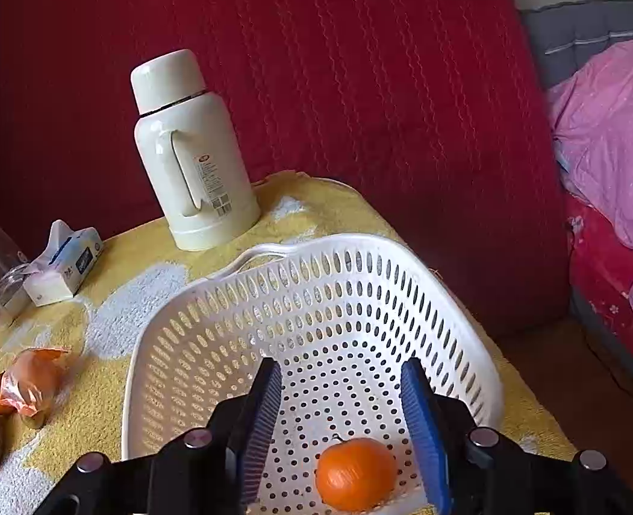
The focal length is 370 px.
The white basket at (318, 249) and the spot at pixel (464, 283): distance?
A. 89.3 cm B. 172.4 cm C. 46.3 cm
A. 89.3 cm
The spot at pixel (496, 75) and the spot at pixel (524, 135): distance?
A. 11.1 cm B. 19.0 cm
B. 19.0 cm
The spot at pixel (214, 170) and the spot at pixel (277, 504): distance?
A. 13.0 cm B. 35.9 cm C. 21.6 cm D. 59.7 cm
B. 35.9 cm
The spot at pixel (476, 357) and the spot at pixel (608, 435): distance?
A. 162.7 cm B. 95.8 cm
B. 95.8 cm
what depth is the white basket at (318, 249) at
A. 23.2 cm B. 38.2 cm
A. 23.2 cm
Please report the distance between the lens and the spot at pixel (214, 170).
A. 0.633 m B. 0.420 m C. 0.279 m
B. 0.420 m
